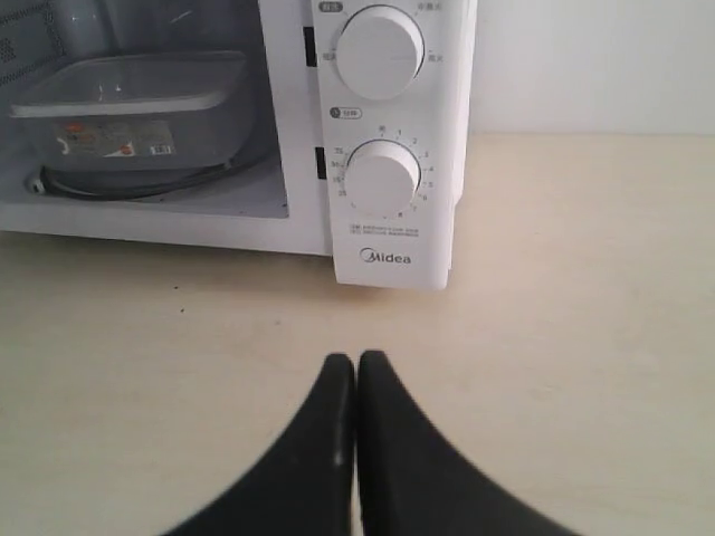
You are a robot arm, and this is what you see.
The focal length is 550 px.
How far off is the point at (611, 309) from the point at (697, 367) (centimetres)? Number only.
6.2
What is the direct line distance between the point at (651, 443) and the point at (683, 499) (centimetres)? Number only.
3.1
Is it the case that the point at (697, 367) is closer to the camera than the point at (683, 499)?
No
